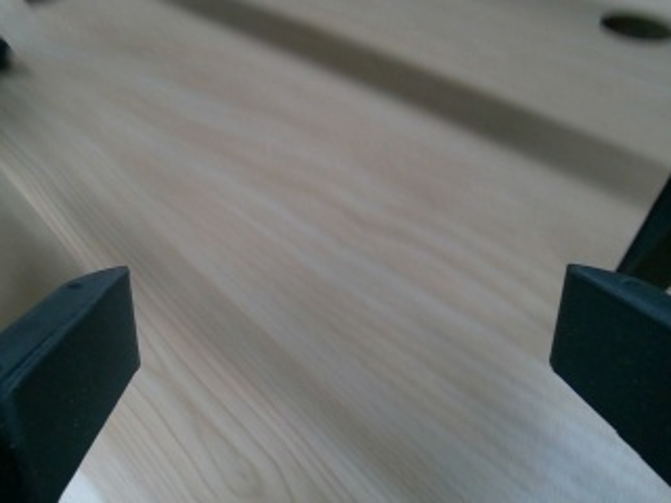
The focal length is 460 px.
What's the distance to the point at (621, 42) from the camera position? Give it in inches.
approximately 14.0 inches
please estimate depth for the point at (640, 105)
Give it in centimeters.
approximately 29.7 centimeters
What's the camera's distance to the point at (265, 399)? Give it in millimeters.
approximately 157 millimeters
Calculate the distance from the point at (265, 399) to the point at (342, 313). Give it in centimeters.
approximately 4.5 centimeters
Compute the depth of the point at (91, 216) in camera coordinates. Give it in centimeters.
approximately 20.2 centimeters
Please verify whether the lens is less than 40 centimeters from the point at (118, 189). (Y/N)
Y
